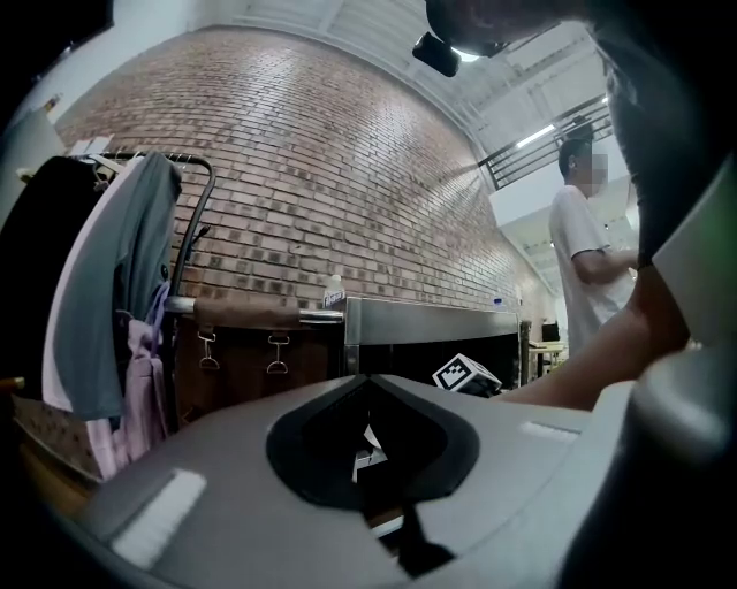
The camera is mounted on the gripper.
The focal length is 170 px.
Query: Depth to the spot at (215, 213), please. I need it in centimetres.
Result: 53.9 centimetres
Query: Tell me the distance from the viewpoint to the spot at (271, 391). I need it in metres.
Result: 0.227 metres
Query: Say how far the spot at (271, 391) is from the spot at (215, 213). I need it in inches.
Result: 28.9 inches
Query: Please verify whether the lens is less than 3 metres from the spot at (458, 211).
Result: Yes
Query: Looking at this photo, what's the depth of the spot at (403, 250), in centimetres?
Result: 101.8 centimetres
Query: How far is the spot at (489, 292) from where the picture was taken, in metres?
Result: 1.587 metres
